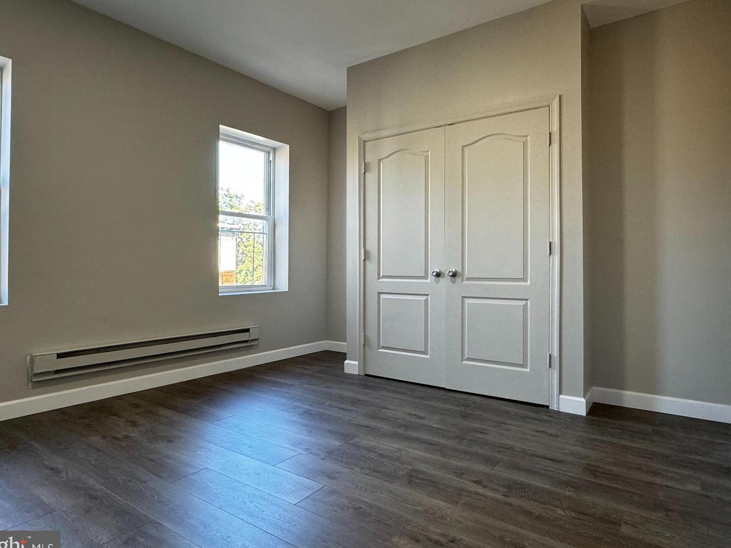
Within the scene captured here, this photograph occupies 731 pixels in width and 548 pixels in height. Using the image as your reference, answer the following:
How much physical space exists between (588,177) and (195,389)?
3481 mm

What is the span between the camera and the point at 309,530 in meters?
1.74

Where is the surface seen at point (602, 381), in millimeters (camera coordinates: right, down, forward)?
(1767, 802, 3450)

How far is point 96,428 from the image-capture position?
2803 millimetres

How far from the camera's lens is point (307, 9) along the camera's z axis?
3.38m

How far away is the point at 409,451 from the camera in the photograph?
98.6 inches

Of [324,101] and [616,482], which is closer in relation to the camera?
[616,482]

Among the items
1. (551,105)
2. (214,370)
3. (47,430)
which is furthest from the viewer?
(214,370)

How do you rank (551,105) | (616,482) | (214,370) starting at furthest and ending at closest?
(214,370) → (551,105) → (616,482)

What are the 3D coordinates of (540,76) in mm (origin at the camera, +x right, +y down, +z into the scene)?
(1265, -1431, 3309)

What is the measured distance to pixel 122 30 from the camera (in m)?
3.57

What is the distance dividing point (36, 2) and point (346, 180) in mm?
2992

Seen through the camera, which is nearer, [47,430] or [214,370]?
[47,430]

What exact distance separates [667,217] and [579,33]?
1.41 m

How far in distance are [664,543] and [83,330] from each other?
3.62 m

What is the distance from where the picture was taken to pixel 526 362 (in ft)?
11.2

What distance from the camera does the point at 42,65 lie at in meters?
3.13

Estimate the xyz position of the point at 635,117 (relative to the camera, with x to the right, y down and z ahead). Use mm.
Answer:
(1951, -1133, 3315)

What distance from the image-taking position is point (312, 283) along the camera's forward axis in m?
5.43

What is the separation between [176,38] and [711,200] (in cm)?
424

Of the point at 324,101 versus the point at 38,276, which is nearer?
the point at 38,276

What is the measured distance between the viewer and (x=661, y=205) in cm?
324

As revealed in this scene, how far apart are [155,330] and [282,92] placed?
2.85 m
